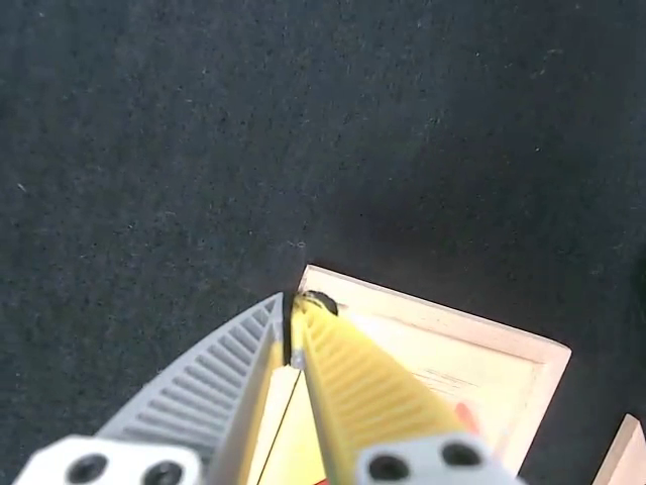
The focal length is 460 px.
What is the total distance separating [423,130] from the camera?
0.171 metres

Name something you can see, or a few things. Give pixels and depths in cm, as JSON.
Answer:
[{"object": "wooden tray", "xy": [444, 324], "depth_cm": 18.2}]

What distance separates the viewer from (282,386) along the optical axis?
17.6 centimetres

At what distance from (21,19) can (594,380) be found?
259 millimetres

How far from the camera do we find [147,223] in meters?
0.162

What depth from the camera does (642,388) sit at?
0.667 feet

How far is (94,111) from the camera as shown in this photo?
15.5cm

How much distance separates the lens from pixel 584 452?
206 millimetres

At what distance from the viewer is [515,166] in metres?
0.178

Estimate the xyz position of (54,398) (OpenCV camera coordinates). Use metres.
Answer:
(-0.096, 0.060, 0.171)

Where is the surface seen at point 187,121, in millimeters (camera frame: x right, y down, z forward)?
(-43, -40, 159)

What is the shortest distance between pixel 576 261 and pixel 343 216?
0.324ft

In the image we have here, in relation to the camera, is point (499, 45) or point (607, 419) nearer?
point (499, 45)

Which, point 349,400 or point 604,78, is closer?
point 349,400

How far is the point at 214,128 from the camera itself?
0.528 feet

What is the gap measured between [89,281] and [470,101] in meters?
0.153
